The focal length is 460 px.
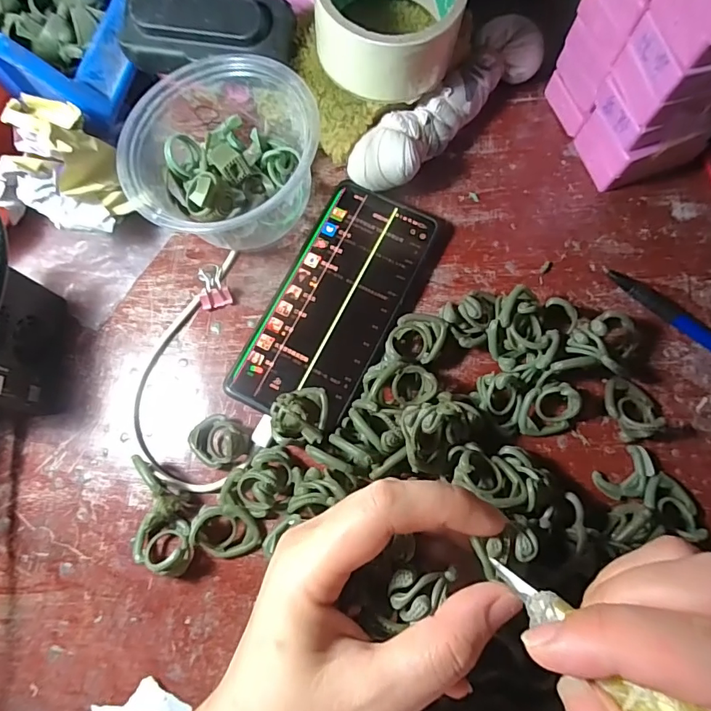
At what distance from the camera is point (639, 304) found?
0.969 feet

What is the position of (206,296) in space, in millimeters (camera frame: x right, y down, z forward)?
(-96, -38, 298)

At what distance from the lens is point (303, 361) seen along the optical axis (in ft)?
0.926

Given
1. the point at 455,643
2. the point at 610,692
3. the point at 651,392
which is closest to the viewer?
the point at 610,692

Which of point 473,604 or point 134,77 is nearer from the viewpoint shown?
point 473,604

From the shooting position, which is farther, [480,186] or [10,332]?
[480,186]

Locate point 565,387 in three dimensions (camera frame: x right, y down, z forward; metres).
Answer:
(0.121, 0.018, 0.266)

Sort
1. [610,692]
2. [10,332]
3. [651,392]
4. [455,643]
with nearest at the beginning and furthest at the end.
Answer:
[610,692]
[455,643]
[10,332]
[651,392]

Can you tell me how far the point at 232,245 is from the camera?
304 millimetres

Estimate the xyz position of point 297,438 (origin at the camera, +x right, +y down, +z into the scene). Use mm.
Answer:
(-33, 47, 261)

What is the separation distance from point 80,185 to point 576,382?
323mm

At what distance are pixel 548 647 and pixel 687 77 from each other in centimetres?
26.8

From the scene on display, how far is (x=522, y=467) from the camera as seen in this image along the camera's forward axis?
251 mm

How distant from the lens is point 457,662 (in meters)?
0.152

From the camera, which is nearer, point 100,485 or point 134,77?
point 100,485

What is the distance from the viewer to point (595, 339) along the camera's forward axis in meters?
0.260

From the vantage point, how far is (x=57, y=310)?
0.294 metres

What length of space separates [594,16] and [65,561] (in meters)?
0.443

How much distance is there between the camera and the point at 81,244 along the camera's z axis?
0.315m

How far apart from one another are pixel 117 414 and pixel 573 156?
350 millimetres

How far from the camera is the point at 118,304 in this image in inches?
12.00

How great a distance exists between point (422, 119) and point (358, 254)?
0.095 metres
